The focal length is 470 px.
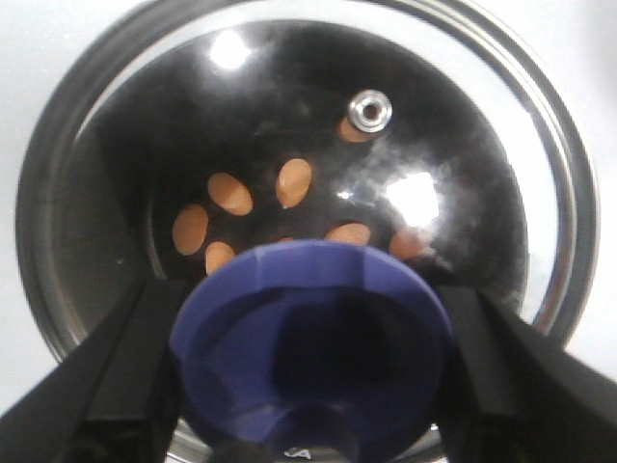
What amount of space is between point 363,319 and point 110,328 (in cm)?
4.8

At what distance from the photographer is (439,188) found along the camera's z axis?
9.53 inches

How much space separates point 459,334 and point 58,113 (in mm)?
199

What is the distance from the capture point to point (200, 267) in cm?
24.5

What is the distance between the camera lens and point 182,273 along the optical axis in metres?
0.246

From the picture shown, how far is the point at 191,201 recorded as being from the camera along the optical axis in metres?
0.244

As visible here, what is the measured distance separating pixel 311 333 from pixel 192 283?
16.1 cm

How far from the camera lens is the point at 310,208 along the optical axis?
245mm

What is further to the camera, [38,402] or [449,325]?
[449,325]

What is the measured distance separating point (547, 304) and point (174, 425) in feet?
0.707

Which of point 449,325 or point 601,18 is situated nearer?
point 449,325

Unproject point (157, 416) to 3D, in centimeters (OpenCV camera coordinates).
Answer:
(-2.6, 3.5, 8.0)

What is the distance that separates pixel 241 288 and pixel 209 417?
0.027 meters

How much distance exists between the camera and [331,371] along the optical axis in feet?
0.313

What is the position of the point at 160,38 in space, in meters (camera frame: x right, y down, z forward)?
(-0.068, -0.079, 0.219)

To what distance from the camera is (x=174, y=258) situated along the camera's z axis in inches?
9.71

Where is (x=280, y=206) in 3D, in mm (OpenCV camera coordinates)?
(-15, -2, 245)

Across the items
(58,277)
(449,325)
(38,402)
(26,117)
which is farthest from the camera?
(26,117)

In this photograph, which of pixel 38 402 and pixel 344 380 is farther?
pixel 344 380

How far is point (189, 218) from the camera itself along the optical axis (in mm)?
246

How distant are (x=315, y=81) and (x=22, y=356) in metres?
0.221

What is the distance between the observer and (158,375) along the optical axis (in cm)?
8.3

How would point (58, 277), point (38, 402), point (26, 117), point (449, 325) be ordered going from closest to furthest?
point (38, 402) → point (449, 325) → point (58, 277) → point (26, 117)
